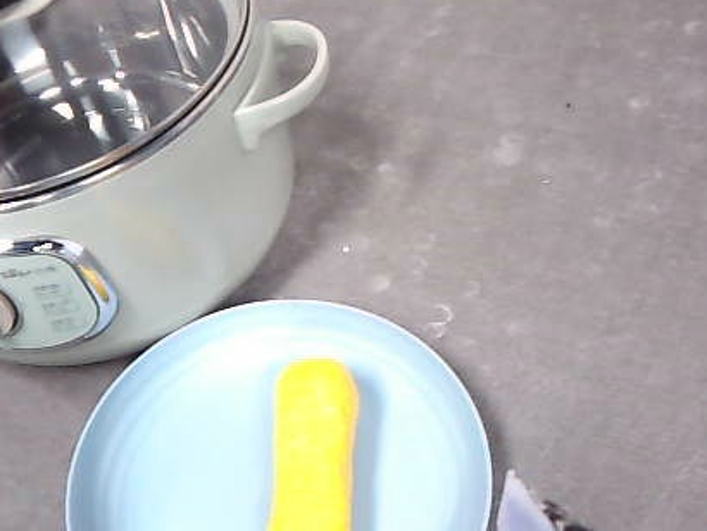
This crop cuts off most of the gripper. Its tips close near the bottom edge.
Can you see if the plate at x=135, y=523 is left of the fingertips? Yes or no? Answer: Yes.
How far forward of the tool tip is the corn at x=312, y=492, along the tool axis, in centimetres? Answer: 18.0 centimetres.
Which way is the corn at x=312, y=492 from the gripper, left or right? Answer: Right.
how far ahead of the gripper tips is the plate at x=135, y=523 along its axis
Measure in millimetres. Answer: 208 millimetres.
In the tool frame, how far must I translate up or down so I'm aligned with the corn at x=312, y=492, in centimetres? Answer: Down by 10.3 centimetres.
